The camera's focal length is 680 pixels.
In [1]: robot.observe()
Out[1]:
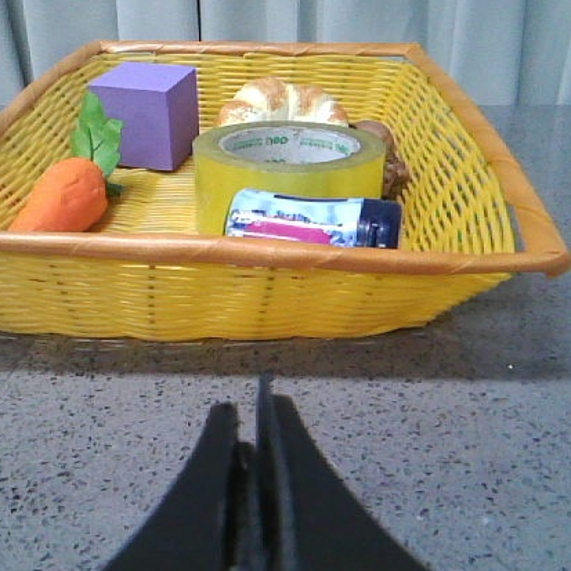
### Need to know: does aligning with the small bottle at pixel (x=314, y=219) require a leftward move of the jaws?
nope

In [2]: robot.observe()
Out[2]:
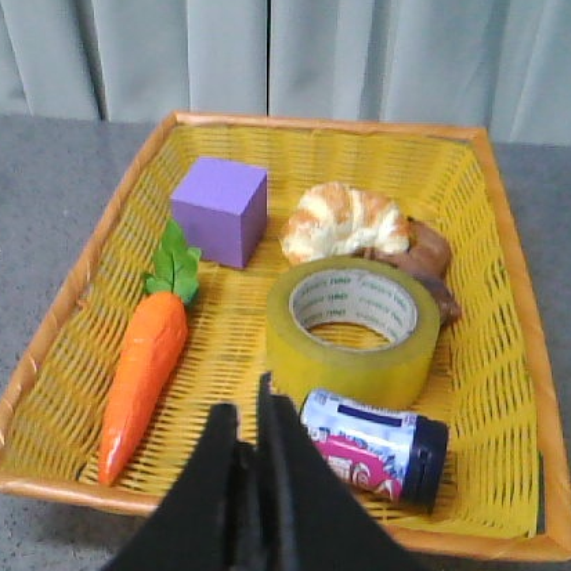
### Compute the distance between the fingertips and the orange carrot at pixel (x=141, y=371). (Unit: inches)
12.3

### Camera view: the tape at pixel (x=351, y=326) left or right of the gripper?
right

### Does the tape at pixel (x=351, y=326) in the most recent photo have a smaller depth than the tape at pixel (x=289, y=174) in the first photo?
nope

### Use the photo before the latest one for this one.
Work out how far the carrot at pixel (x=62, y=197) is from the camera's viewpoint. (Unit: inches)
14.8

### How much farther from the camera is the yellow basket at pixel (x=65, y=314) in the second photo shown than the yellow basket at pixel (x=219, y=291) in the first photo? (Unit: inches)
6.6

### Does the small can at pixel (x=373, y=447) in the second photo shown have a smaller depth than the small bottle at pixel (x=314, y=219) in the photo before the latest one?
nope

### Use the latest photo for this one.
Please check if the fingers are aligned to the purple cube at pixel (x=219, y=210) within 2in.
nope

